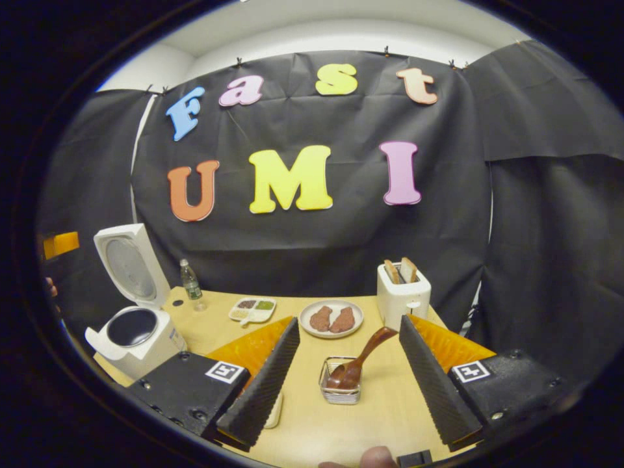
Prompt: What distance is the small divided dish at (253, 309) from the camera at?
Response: 71.0 cm

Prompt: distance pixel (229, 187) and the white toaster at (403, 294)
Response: 84.9 cm

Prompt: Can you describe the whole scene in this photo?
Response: A two-jawed gripper with orange and black fingers reaches over a light wooden table set with kitchen items, including a toaster, a rice cooker, a bottle, a plate of brown food and a ladle. Black fabric hangs behind the table, with large colourful letters reading "Fast UMI".

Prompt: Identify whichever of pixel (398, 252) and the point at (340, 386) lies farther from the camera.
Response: pixel (398, 252)

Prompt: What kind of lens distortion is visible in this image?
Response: Fisheye distortion with dark, rounded edges

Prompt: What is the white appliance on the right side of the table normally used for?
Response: It is normally used for toasting slices of bread.

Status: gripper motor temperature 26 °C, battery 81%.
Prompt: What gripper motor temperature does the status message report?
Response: The reported gripper motor temperature is 26 °C.

